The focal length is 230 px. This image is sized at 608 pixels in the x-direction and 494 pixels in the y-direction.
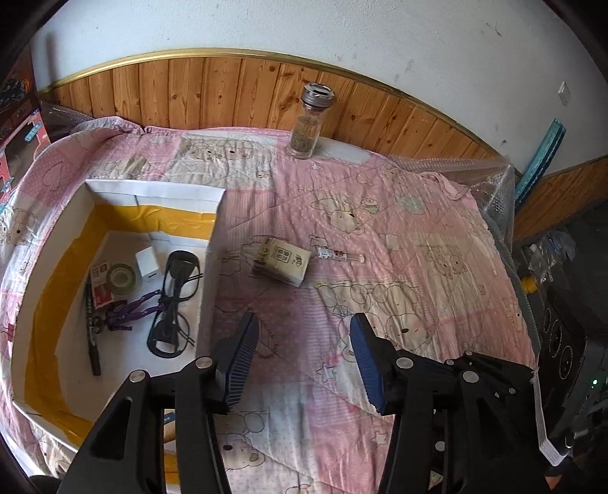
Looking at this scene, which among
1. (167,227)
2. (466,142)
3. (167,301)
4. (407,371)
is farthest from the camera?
(466,142)

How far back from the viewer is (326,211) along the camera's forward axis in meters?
0.45

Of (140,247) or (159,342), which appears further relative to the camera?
(140,247)

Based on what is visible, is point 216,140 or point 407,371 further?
point 216,140

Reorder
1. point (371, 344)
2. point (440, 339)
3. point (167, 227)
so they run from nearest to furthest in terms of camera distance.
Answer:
point (371, 344)
point (167, 227)
point (440, 339)

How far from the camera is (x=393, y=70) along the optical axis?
416 mm

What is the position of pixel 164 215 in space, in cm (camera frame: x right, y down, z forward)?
(-19.1, -5.8, 27.6)

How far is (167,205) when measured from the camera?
0.26 metres

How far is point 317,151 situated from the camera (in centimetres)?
57.5

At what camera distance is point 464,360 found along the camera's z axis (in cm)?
14.5

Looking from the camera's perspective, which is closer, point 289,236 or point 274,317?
point 274,317

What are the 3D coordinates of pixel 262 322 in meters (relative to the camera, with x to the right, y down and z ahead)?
(-0.055, 0.088, 0.302)

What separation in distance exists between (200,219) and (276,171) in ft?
0.84

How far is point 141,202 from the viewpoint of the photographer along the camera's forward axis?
25.2 cm

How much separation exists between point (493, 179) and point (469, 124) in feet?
0.89

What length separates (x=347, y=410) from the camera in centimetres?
25.8

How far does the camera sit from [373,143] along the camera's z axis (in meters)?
0.61

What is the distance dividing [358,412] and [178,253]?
332mm

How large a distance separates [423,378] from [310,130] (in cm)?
53.3

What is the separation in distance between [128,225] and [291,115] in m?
0.47

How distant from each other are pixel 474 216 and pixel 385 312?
1.956 ft

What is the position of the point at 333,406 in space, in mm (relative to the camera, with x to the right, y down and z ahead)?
(40, 195, 259)

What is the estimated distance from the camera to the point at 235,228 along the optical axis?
0.37 metres
